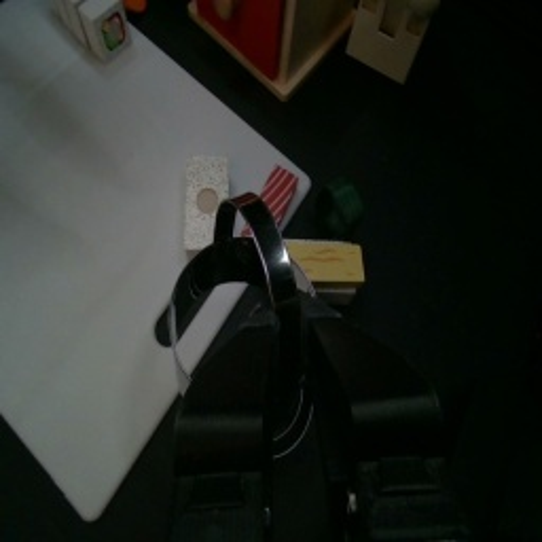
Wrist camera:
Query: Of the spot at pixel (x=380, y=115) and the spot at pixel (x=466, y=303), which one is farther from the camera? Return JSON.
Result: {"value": "spot at pixel (x=380, y=115)"}
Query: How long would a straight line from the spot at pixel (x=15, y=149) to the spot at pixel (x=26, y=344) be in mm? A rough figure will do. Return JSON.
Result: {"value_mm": 164}
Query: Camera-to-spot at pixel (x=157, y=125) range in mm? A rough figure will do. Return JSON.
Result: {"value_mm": 359}
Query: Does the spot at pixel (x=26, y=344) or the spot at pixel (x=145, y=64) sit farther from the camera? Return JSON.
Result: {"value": "spot at pixel (x=145, y=64)"}
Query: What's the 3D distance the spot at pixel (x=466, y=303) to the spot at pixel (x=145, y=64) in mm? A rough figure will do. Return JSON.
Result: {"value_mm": 403}
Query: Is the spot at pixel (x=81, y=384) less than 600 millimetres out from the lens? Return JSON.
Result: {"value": true}
